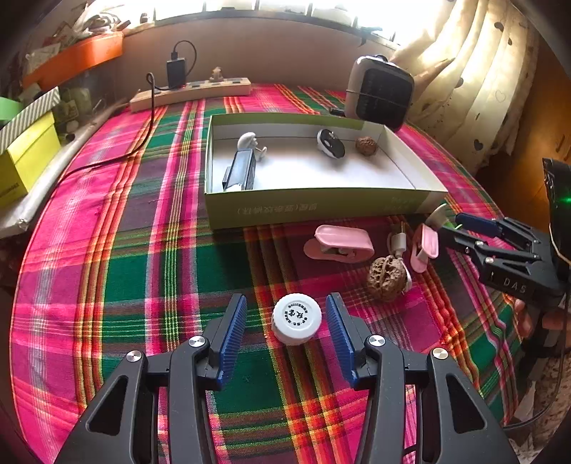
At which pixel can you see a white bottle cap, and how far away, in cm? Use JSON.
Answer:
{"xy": [296, 318], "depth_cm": 11.2}

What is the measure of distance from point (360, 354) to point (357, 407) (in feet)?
0.21

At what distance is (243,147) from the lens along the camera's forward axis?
0.21 meters

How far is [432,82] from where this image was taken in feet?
1.49

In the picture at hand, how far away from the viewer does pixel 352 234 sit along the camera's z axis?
15.0 centimetres

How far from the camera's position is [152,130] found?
10.00 inches

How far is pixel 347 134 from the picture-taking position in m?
0.27

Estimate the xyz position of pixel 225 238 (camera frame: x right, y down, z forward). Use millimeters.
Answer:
(-45, -3, 160)

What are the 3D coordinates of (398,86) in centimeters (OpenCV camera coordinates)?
(18.8, -26.1, 26.4)

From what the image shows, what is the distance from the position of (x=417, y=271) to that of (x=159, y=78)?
691mm

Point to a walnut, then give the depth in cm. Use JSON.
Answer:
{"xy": [387, 275], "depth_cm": 13.3}

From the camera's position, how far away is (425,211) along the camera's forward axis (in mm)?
209

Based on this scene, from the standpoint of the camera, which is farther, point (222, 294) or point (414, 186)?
point (414, 186)

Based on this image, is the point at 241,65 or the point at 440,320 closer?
the point at 440,320

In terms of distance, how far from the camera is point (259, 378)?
0.351 ft

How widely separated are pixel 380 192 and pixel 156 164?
230 mm

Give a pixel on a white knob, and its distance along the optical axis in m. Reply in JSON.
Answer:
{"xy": [250, 143], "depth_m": 0.207}

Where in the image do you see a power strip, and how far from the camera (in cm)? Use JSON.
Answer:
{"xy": [193, 92], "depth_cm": 33.0}

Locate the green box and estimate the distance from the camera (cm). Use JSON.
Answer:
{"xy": [314, 209], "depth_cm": 16.7}

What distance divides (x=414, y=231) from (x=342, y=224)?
3.25 inches

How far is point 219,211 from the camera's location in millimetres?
146

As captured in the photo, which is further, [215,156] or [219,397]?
[215,156]
